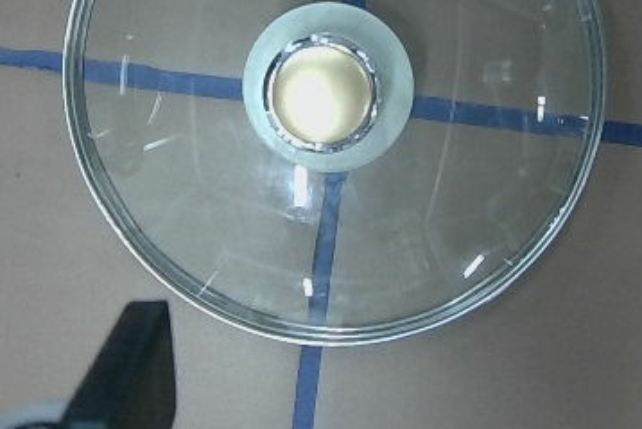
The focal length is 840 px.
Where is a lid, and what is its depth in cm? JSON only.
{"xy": [334, 43], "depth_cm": 31.3}
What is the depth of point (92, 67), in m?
0.377
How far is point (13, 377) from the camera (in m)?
0.400
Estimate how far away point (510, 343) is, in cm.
38.8
